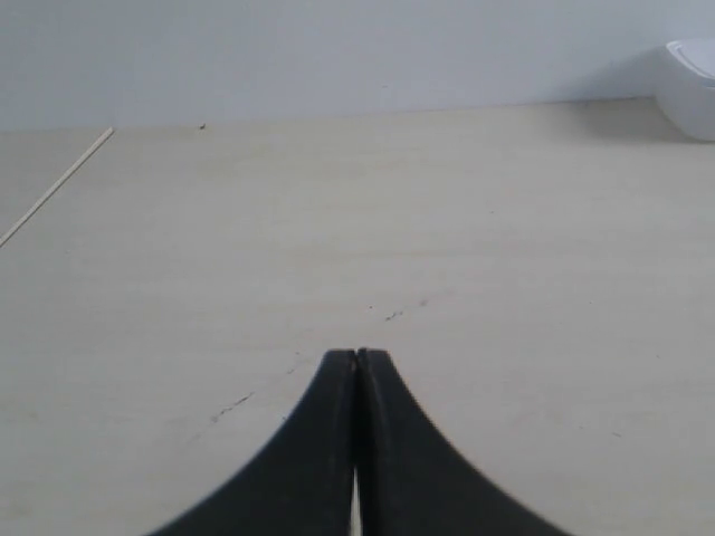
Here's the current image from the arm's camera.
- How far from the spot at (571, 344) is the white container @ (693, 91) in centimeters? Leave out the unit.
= 34.2
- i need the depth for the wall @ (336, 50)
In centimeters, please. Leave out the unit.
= 62.2
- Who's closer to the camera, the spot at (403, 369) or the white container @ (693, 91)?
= spot at (403, 369)
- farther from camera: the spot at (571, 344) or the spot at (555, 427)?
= spot at (571, 344)
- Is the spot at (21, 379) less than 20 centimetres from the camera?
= No.
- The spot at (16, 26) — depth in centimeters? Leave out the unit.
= 61.2
